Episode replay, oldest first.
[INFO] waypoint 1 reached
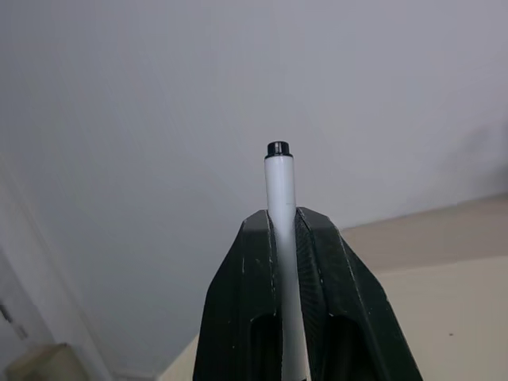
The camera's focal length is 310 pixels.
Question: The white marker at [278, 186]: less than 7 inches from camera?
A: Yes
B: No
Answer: A

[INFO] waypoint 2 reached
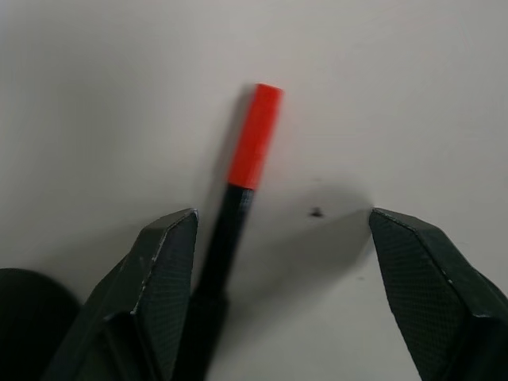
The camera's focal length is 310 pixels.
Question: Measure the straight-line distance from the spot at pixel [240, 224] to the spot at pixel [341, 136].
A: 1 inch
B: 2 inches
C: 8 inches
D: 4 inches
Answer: B

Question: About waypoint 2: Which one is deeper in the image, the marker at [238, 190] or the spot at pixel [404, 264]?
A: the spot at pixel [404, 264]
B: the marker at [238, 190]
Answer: B

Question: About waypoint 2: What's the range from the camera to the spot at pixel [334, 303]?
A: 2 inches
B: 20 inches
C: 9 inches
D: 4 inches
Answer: D

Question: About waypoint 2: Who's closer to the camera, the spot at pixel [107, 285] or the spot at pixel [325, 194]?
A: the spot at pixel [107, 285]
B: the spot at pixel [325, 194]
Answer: A

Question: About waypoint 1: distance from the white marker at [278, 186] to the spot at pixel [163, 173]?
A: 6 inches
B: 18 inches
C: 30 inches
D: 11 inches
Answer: C

